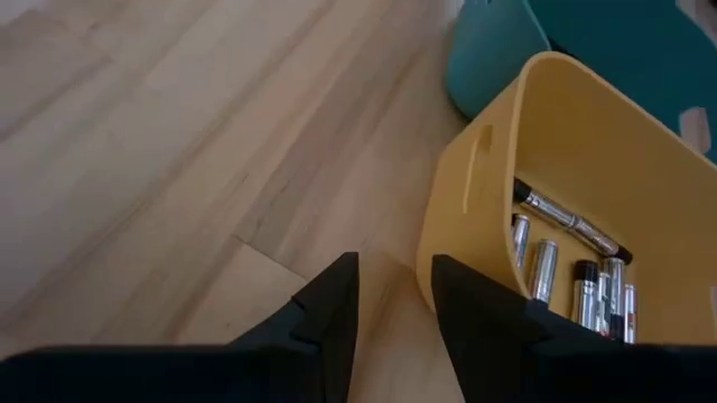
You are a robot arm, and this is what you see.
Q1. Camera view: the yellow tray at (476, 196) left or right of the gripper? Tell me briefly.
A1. Right.

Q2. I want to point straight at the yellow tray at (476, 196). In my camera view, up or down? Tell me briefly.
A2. Up, in its own frame.

